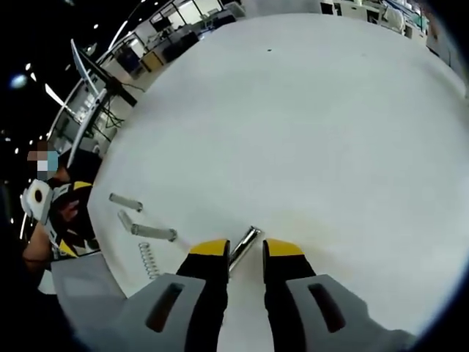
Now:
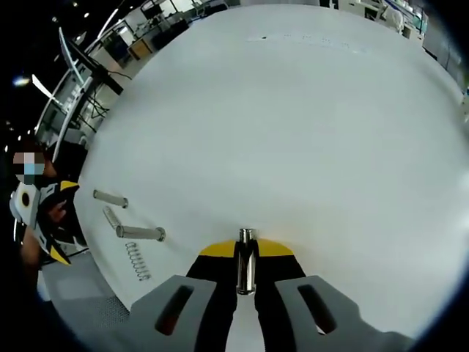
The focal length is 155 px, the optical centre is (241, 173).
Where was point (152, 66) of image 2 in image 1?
[165, 78]
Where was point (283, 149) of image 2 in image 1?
[288, 154]
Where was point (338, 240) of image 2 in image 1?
[342, 240]
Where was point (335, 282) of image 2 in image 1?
[339, 283]
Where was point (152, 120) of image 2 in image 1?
[166, 130]
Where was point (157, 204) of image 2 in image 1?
[171, 207]
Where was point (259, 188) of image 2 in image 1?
[266, 190]
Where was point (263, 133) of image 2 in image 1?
[269, 139]
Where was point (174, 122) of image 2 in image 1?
[187, 131]
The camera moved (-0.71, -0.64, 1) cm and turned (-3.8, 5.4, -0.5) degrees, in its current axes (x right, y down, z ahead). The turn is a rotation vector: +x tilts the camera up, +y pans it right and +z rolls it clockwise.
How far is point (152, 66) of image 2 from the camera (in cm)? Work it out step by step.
Same point in image 1: (165, 78)
Lens distortion: too large to triangulate
Depth ≈ 38.2 cm
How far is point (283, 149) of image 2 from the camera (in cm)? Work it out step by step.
Same point in image 1: (288, 154)
Lens distortion: small
Corrected for the turn = (288, 154) rotated by (3.8, -5.4, 0.5) degrees = (273, 144)
Parallax in x = 273 - 283 = -10 px
Pixels from centre = 273 - 241 = 32 px
Depth = (focal length · move right - pixels from centre · move ahead) / parallax = (155 · (-0.71) - 32 · 1) / (-10) = (-110.05 - 32) / (-10) = -142.05 / (-10) = 14.2 cm
